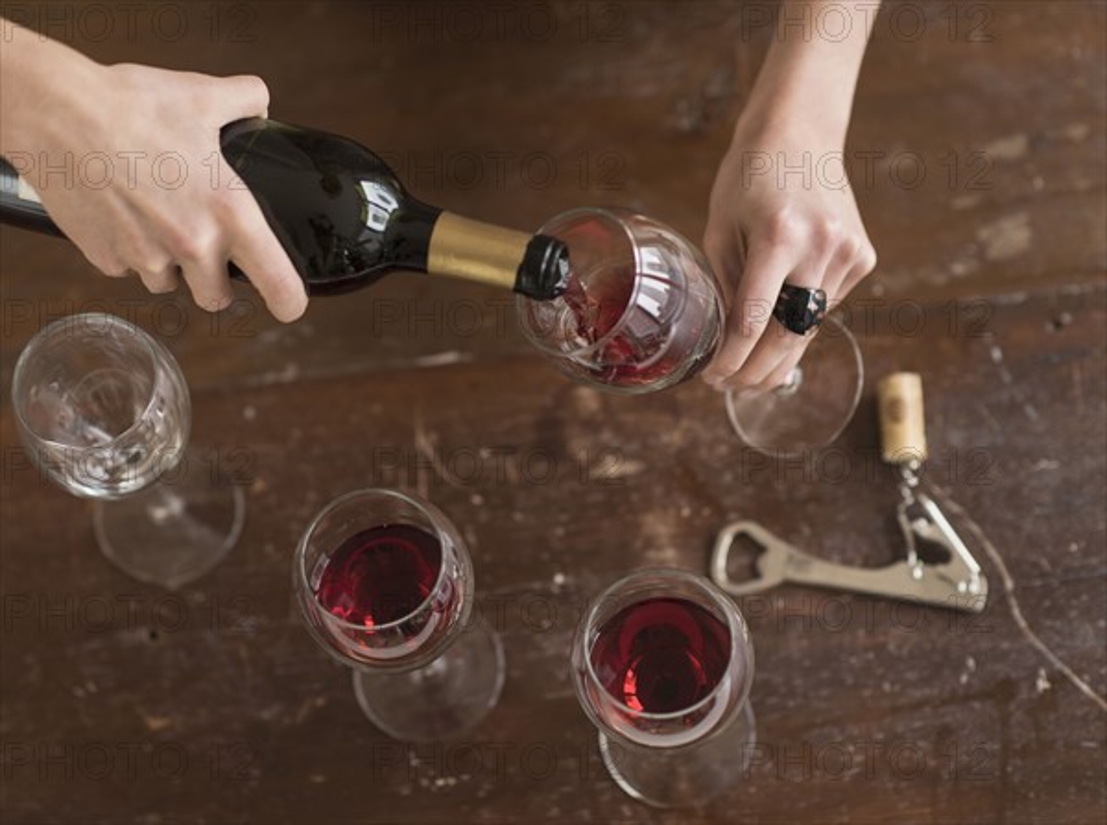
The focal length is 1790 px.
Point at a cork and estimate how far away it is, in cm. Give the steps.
Location: (903, 418)
Endpoints: (899, 373), (904, 462)
Apparent span = √((904 − 899)² + (462 − 373)²) = 89 px
True span ≈ 4.0 cm
Distance = focal length × true span / apparent span = 1790 × 4.0 / 89 = 80.4 cm
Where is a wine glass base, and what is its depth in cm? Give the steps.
Location: (683, 766)
Endpoints: (611, 777), (751, 752)
Apparent span = √((751 − 611)² + (777 − 752)²) = 142 px
True span ≈ 6.3 cm
Distance = focal length × true span / apparent span = 1790 × 6.3 / 142 = 79.4 cm
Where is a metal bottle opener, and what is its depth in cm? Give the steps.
Location: (910, 517)
Endpoints: (733, 595), (932, 502)
Apparent span = √((932 − 733)² + (595 − 502)²) = 220 px
True span ≈ 9.8 cm
Distance = focal length × true span / apparent span = 1790 × 9.8 / 220 = 79.7 cm
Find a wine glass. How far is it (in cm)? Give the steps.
Location: (679, 331)
Endpoints: (539, 231), (849, 419)
Apparent span = √((849 − 539)² + (419 − 231)²) = 363 px
True span ≈ 14.8 cm
Distance = focal length × true span / apparent span = 1790 × 14.8 / 363 = 73.0 cm
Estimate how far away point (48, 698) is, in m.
0.797
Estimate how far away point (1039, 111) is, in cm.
84.8
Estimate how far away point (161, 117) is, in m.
0.679
